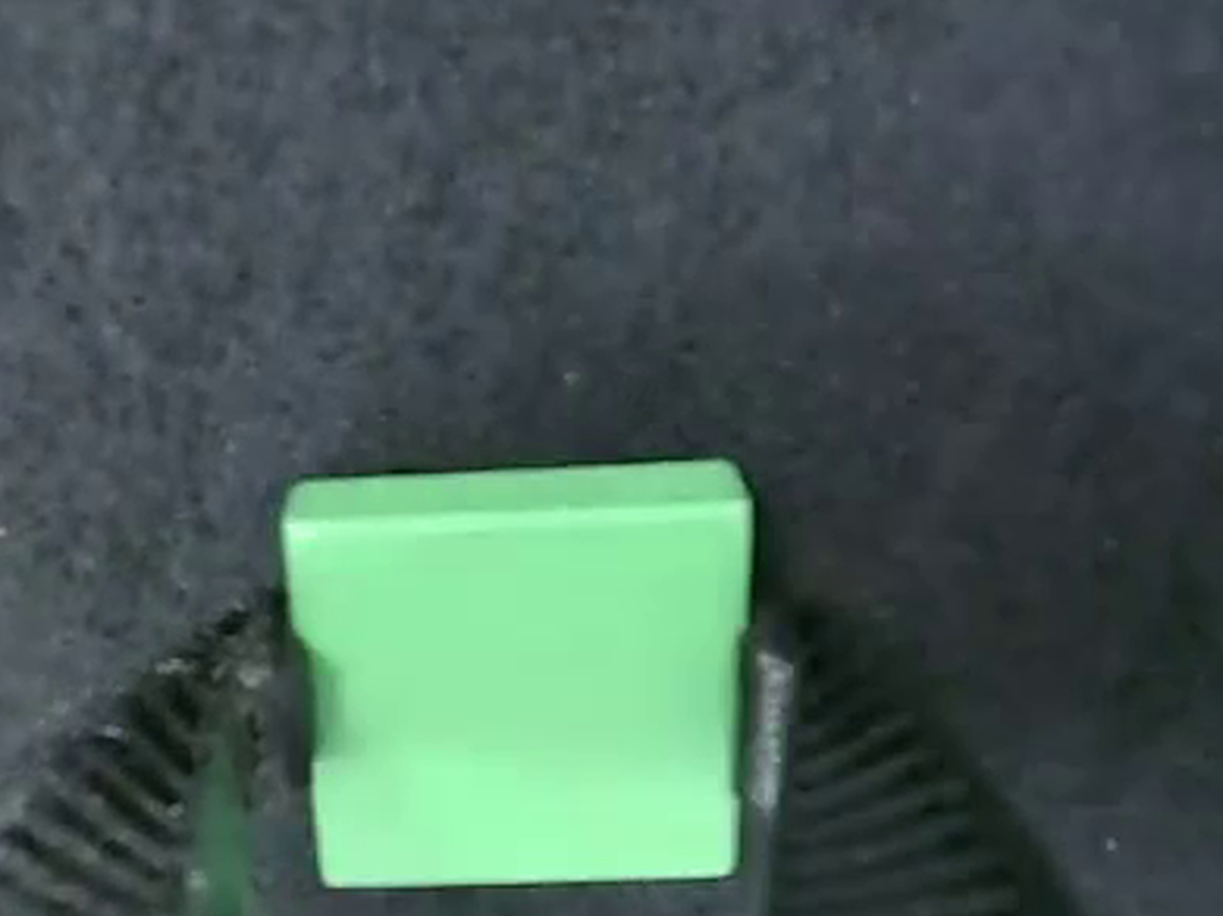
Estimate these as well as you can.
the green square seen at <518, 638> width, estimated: 3 cm
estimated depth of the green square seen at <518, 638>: 11 cm
